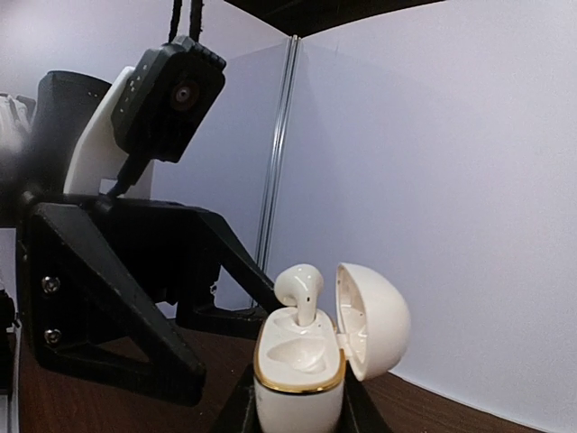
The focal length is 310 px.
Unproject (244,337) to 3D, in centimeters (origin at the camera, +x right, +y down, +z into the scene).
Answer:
(-2.3, 5.9, 13.7)

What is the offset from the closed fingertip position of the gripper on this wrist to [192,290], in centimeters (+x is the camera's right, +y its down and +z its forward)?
(-5.4, -1.4, 6.0)

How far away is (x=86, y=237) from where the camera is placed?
0.273ft

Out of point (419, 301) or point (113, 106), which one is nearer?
point (113, 106)

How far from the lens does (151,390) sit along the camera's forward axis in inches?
2.97

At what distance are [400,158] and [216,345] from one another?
2.020ft

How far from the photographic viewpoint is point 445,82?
1.985 feet

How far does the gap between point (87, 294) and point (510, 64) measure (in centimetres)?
76.2

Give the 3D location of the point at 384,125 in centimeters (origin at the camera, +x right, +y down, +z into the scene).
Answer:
(23.1, -22.3, 72.5)

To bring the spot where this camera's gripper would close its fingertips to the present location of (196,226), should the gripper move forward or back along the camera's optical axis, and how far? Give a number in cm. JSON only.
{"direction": "forward", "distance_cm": 6.0}

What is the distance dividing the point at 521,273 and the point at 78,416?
80.0cm

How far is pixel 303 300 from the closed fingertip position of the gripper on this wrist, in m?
0.028

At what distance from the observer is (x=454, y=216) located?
58.6 cm

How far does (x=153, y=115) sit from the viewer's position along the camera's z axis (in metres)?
0.114

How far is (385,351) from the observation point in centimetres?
7.5

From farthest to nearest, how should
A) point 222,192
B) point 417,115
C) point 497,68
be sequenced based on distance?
point 222,192 > point 417,115 > point 497,68

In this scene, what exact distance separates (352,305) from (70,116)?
0.180 m

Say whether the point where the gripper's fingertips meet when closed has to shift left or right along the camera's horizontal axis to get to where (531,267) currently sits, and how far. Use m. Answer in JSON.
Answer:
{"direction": "right", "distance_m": 0.458}

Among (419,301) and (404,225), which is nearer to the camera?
(419,301)

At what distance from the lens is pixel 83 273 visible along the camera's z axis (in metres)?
0.075

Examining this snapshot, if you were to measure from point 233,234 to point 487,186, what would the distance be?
1.907ft

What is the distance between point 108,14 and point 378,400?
1062 millimetres

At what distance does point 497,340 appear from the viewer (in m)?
0.484

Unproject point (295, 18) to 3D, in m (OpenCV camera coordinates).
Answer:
(0.027, -2.008, 2.700)

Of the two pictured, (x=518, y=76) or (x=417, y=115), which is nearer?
(x=518, y=76)

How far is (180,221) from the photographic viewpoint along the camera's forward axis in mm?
151

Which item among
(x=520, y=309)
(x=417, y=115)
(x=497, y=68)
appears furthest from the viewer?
(x=417, y=115)
